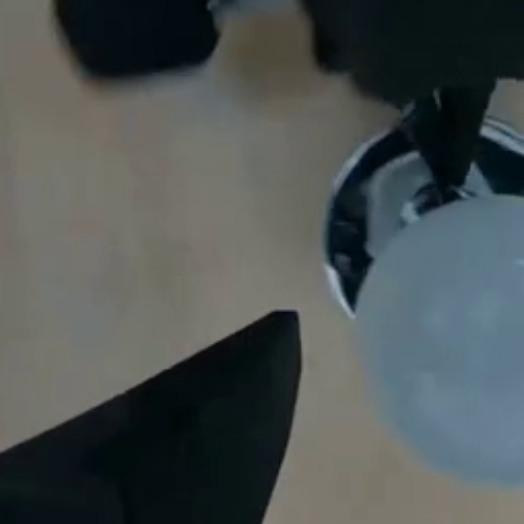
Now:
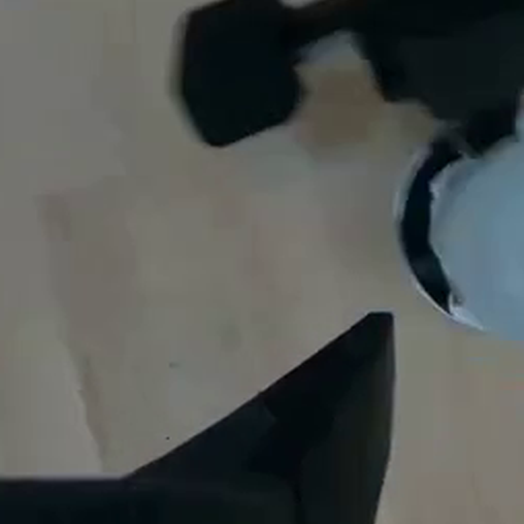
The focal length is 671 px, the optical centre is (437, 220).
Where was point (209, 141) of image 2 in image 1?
[95, 71]
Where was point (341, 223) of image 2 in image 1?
[263, 187]
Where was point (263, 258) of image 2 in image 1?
[164, 214]
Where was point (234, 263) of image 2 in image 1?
[129, 214]
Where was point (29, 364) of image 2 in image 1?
out of view
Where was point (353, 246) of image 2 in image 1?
[274, 215]
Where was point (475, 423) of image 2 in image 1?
[386, 435]
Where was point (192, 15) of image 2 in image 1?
moved
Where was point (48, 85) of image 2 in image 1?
out of view
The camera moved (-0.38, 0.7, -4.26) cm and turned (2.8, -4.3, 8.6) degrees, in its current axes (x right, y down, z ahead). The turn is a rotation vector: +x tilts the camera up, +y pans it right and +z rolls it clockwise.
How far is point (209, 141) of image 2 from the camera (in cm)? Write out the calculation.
Same point in image 1: (95, 71)
Lens distortion: small
Corrected for the turn = (95, 71) rotated by (-2.8, 4.3, -8.6) degrees = (143, 156)
Disparity in x = 143 − 209 = -66 px
Pixels from centre = 143 − 437 = -294 px
Depth = (focal length × move right − pixels from centre × move ahead) ÷ disparity = (671 × (-0.38) − (-294) × (-4.26)) ÷ (-66) = (-254.98 − 1252.44) ÷ (-66) = -1507.42 ÷ (-66) = 22.8 cm
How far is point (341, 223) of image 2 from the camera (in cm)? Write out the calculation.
Same point in image 1: (263, 187)
Lens distortion: small
Corrected for the turn = (263, 187) rotated by (-2.8, 4.3, -8.6) degrees = (315, 242)
Disparity in x = 315 − 341 = -26 px
Pixels from centre = 315 − 437 = -122 px
Depth = (focal length × move right − pixels from centre × move ahead) ÷ disparity = (671 × (-0.38) − (-122) × (-4.26)) ÷ (-26) = (-254.98 − 519.72) ÷ (-26) = -774.7 ÷ (-26) = 29.8 cm
